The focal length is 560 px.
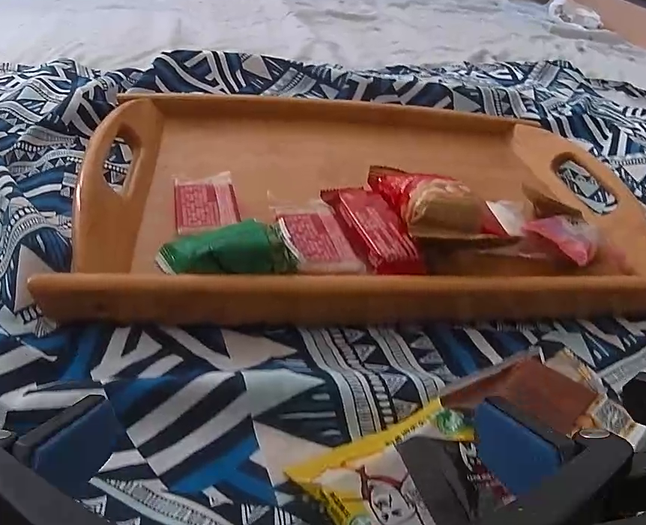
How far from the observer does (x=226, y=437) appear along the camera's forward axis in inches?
7.88

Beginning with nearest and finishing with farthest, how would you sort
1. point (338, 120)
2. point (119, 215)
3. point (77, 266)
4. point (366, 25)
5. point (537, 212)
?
point (77, 266) < point (119, 215) < point (537, 212) < point (338, 120) < point (366, 25)

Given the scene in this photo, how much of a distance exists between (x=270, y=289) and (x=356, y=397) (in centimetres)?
6.1

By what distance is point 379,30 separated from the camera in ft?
2.749

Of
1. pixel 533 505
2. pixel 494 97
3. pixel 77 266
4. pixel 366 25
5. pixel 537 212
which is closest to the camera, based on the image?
pixel 533 505

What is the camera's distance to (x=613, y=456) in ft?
0.275

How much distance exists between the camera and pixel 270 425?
0.206m

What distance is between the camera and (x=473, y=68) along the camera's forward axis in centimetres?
67.6

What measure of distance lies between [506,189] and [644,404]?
0.254 metres

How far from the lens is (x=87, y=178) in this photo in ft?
0.902

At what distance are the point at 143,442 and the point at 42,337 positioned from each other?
78 millimetres

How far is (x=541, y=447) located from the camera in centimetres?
10.0

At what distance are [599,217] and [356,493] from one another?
284 millimetres

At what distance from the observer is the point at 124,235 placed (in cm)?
28.0

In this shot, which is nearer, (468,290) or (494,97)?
(468,290)

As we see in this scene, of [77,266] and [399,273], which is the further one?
[399,273]

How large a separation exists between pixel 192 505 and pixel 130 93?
1.129 feet

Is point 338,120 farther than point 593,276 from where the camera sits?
Yes

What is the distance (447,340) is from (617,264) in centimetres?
14.2

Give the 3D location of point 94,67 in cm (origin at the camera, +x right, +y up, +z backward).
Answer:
(-25.0, 21.6, -55.3)

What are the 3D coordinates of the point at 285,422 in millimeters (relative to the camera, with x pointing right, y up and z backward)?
(-14, -61, -207)

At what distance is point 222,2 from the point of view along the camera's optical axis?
922mm

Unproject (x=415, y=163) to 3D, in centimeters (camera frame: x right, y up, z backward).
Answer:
(6.9, 7.3, -40.7)
